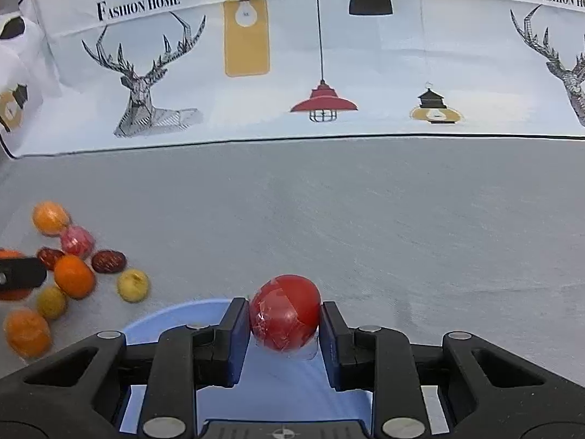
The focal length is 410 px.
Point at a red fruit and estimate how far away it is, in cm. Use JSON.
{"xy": [285, 312], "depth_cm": 13.8}
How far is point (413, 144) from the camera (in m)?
0.419
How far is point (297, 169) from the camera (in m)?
0.410
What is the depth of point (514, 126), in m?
0.428
